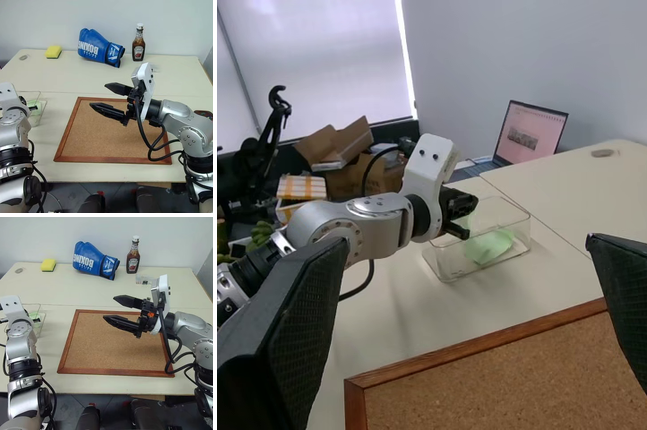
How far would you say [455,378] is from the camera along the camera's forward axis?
0.318 meters

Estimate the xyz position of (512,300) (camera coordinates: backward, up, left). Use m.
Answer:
(-0.415, -0.101, -0.095)

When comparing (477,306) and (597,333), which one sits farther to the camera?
(477,306)

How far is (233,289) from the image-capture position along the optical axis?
0.273 meters

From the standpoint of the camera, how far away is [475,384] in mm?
309

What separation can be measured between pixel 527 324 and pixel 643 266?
308mm

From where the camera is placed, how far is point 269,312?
63 mm

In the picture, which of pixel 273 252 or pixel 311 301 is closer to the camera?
pixel 311 301

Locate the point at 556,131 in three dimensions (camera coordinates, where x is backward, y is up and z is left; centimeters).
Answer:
(-105.7, 25.0, -37.4)

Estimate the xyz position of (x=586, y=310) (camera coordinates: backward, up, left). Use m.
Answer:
(-0.367, -0.100, -0.162)

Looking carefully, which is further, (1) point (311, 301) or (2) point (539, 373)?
(2) point (539, 373)

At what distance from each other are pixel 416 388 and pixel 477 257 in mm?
209

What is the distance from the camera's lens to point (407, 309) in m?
0.424

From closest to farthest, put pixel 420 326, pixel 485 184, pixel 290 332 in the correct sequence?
pixel 290 332, pixel 420 326, pixel 485 184

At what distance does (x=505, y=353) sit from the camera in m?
0.335

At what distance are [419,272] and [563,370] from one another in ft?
0.767

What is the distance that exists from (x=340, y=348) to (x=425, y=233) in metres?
0.156

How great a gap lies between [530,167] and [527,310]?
489mm

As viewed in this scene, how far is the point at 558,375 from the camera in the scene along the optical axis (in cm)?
30.6

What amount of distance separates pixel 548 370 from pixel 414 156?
24.6cm

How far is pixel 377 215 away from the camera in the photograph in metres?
0.316

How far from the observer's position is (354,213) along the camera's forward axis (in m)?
0.308

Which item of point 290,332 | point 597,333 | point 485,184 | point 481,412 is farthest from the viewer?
point 485,184
